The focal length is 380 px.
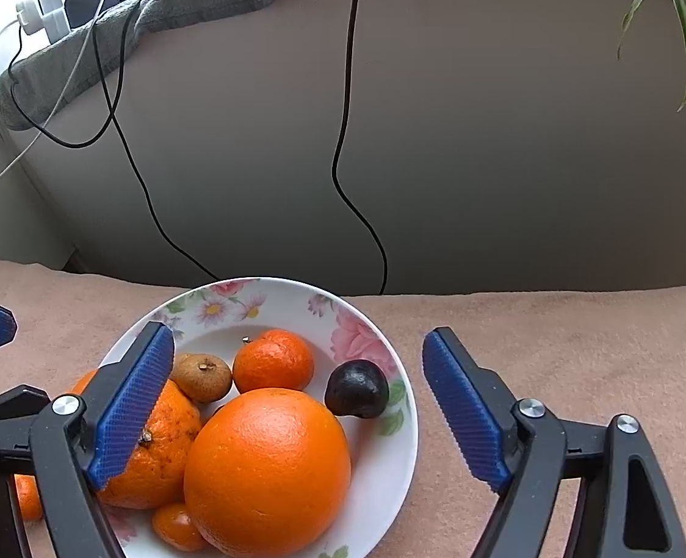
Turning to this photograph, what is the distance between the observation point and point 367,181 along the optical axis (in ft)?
1.083

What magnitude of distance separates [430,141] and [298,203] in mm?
142

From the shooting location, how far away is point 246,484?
111 mm

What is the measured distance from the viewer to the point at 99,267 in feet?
1.789

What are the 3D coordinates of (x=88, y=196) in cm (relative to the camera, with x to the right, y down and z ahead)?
(-33.7, -10.1, 40.7)

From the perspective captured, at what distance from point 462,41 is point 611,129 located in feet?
0.524

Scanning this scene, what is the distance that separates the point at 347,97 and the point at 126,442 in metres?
0.229

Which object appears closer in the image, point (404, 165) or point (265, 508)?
point (265, 508)

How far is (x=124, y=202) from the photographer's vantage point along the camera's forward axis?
0.397 metres

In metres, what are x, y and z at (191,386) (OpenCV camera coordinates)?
(-0.070, 0.053, 0.164)

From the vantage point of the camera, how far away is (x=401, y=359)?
204 millimetres

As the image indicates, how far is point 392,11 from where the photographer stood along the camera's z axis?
0.702ft

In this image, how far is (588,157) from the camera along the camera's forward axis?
27.6cm

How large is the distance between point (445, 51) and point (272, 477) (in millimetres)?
278

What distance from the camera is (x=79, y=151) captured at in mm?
347

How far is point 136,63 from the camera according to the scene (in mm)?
256

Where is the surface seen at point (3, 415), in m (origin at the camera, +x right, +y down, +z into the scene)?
(-0.092, 0.044, 0.068)

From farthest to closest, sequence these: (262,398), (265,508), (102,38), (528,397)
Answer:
(102,38) > (528,397) > (262,398) > (265,508)

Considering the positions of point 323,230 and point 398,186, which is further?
point 323,230

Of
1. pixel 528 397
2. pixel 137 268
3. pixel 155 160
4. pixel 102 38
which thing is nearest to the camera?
pixel 528 397

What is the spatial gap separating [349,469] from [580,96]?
30.7cm

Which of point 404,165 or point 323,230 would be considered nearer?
point 404,165

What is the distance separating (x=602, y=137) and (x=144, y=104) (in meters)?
0.423
